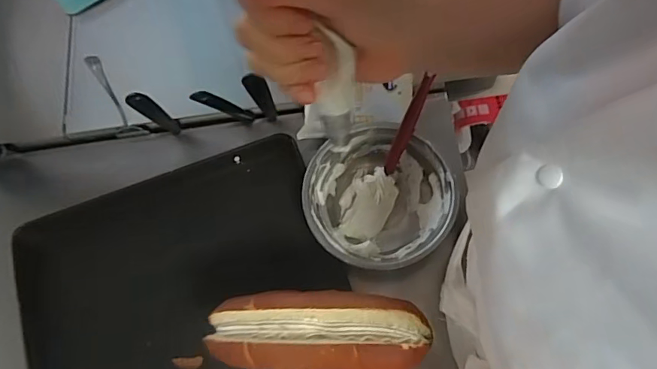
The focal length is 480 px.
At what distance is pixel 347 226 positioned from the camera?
667mm

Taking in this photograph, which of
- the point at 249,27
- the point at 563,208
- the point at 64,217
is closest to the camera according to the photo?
the point at 563,208

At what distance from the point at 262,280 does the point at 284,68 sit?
472 millimetres

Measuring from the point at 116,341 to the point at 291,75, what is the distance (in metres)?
0.53

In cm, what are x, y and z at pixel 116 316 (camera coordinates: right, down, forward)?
(-27.9, 17.6, 66.8)

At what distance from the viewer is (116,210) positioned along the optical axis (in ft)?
2.24

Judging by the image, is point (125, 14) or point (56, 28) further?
point (56, 28)

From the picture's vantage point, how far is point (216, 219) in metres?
0.70

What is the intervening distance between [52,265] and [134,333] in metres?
0.14

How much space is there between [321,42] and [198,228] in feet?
1.58

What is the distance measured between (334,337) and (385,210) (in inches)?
10.29

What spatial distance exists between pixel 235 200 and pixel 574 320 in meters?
0.55

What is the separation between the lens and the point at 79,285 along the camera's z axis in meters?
0.67

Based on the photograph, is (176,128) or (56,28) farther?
(56,28)

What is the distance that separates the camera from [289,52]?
27.5 cm

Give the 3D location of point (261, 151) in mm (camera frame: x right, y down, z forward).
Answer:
(-92, -47, 686)

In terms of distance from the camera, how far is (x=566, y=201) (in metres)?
0.22

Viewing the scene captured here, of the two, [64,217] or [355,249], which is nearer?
[355,249]

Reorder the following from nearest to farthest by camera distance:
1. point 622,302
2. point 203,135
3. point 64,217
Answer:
1. point 622,302
2. point 64,217
3. point 203,135

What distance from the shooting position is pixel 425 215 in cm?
63.7

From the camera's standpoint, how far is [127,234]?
685 millimetres

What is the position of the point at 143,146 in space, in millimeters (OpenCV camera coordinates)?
(-273, -56, 749)

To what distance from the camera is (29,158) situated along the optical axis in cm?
77.5
